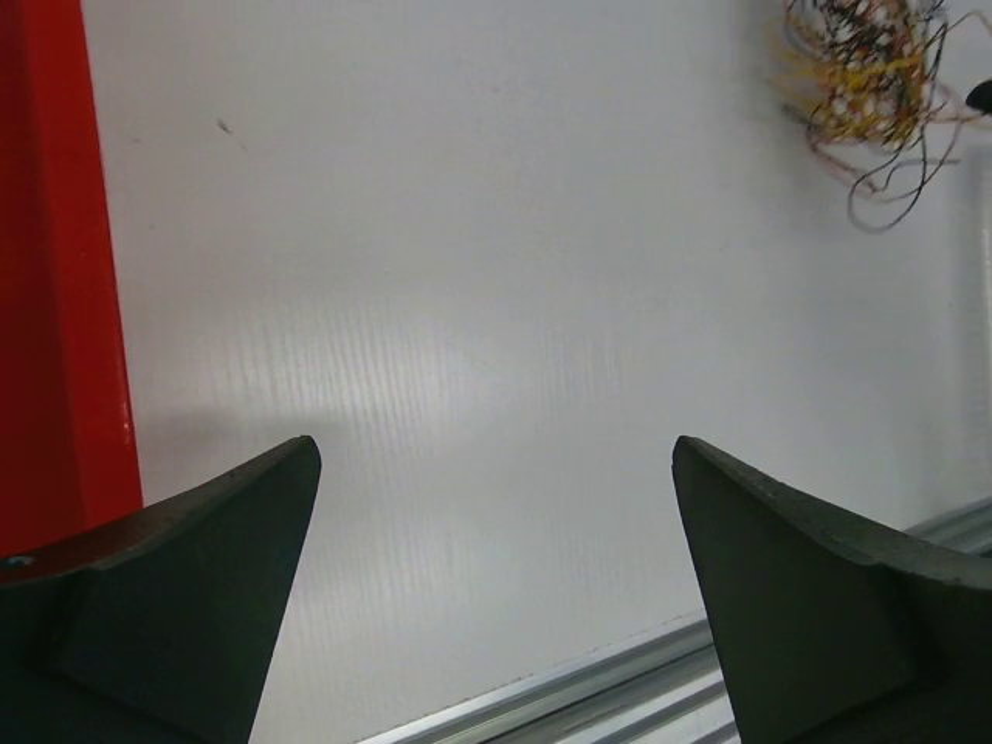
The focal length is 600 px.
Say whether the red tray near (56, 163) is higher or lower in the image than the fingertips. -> higher
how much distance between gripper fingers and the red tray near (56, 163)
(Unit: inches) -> 5.3 in
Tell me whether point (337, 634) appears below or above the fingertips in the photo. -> below
